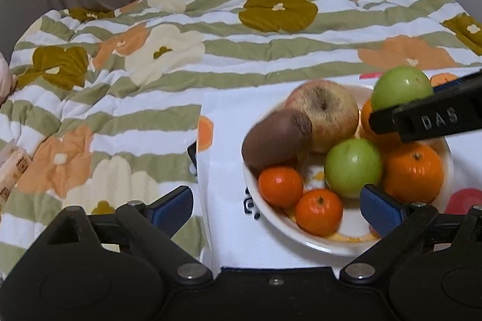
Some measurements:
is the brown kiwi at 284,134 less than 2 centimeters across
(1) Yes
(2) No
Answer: (2) No
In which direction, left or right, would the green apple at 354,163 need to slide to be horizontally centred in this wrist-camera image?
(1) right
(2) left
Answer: (2) left
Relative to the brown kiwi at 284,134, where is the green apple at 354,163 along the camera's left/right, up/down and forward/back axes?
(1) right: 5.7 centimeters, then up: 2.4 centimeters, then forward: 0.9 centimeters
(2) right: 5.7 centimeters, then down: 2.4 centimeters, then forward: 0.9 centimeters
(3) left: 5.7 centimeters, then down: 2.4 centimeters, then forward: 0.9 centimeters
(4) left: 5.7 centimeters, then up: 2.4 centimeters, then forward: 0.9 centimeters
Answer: (2) right: 5.7 centimeters, then down: 2.4 centimeters, then forward: 0.9 centimeters
